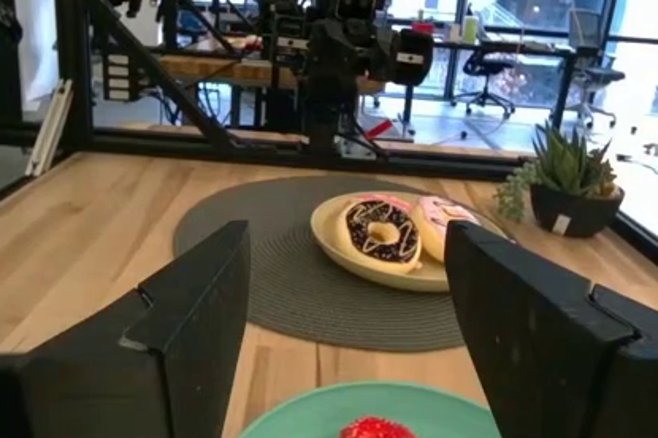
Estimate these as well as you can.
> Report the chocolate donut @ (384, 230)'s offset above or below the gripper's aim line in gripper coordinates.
down by 17.1 cm
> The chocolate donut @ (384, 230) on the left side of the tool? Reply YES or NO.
NO
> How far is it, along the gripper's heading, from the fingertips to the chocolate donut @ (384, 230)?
32.5 cm
